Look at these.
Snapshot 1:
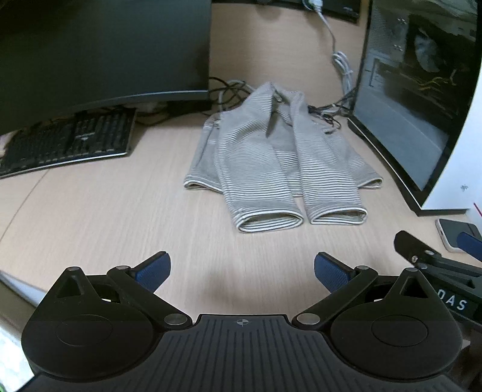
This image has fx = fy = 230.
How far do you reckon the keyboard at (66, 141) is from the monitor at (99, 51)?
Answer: about 20.0 cm
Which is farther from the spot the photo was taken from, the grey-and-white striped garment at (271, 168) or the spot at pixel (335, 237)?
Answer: the grey-and-white striped garment at (271, 168)
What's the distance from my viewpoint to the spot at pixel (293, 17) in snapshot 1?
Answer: about 42.3 cm
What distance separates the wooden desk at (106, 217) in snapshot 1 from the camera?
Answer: about 27.1 cm
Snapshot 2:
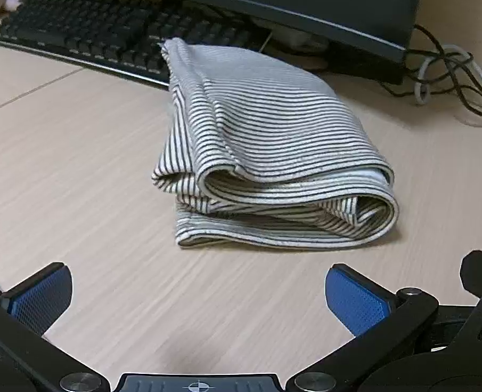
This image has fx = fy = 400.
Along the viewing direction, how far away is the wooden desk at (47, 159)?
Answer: about 32.0 cm
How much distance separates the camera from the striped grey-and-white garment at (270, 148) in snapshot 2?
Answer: about 26.0 cm
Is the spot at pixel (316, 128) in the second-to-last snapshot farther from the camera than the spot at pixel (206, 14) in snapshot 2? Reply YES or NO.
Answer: NO
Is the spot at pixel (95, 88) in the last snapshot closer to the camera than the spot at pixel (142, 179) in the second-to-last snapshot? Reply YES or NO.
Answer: NO
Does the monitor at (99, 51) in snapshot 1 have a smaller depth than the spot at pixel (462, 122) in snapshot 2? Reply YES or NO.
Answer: YES
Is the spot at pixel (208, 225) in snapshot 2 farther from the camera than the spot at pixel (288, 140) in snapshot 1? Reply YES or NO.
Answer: NO
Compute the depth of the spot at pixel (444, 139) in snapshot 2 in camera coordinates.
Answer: about 42.1 cm
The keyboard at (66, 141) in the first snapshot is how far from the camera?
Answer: about 35.7 cm
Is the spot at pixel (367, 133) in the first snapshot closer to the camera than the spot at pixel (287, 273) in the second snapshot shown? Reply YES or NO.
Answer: NO
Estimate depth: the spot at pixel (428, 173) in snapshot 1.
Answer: about 27.2 cm
